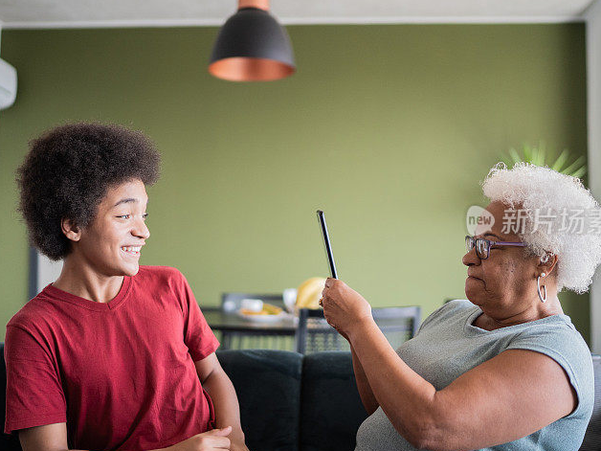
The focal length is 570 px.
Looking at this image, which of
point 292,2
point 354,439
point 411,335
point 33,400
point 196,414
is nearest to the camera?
point 33,400

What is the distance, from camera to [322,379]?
5.76ft

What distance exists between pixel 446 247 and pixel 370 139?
96 cm

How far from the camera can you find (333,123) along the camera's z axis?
421cm

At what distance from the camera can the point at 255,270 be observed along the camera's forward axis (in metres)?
4.23

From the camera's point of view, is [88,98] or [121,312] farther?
[88,98]

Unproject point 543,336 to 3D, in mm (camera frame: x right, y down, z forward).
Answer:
(468, 214, 1110)

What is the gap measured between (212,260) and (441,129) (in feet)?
6.34

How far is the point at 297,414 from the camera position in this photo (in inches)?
68.0

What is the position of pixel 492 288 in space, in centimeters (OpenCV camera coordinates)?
(42, 14, 127)

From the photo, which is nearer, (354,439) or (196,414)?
(196,414)

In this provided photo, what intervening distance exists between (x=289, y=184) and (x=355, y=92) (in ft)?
2.73

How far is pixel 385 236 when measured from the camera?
13.7 ft

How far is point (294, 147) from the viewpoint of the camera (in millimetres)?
4233

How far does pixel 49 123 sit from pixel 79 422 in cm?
365

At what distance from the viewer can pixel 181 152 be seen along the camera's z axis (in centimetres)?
428

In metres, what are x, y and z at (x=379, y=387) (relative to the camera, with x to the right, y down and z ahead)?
(0.15, 0.30, 1.07)

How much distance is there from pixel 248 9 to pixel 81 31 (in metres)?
2.35

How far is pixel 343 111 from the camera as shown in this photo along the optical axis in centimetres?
421

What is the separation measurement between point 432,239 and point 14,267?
3137mm

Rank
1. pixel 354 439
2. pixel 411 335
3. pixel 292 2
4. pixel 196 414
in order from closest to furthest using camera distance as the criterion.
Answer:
1. pixel 196 414
2. pixel 354 439
3. pixel 411 335
4. pixel 292 2

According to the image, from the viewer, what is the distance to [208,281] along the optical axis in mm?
4248

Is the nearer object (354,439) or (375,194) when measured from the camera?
(354,439)
